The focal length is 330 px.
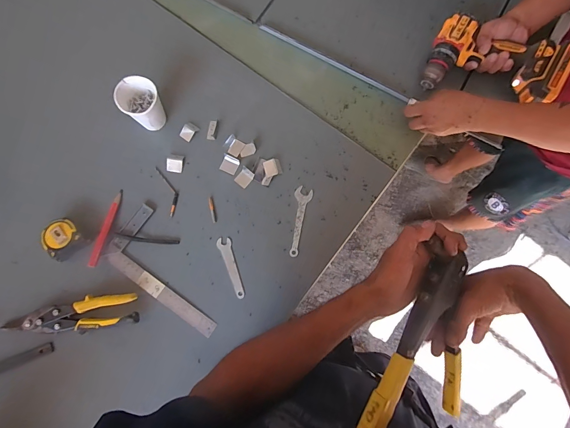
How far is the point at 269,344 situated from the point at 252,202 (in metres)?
0.300

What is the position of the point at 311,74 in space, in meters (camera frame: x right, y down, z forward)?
(0.055, -0.296, 0.692)

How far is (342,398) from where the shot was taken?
0.411m

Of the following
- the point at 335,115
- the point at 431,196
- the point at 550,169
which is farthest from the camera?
the point at 431,196

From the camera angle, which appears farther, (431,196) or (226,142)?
(431,196)

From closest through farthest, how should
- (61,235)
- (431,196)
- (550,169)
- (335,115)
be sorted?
1. (61,235)
2. (335,115)
3. (550,169)
4. (431,196)

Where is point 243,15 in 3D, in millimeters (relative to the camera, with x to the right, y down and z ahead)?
(-92, -441, 721)

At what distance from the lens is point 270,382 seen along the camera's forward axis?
1.249 ft

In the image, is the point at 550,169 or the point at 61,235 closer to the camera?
the point at 61,235

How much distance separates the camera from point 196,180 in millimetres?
639

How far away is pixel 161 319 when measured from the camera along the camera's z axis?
0.592 m

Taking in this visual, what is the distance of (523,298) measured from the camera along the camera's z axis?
375 millimetres

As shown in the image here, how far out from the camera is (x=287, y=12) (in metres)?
0.728

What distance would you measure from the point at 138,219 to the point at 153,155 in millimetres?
128

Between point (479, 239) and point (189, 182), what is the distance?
1.414 meters

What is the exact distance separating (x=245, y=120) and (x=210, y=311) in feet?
1.255

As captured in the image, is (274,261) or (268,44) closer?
(274,261)

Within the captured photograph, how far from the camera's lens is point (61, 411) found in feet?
1.884

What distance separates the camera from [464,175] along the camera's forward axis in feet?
5.177

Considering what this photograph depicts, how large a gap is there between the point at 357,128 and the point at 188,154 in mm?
348

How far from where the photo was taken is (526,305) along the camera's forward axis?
0.372 meters

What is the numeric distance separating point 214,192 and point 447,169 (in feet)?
3.827

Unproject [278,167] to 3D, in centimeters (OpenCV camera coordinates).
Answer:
(-1.4, -9.2, 64.2)
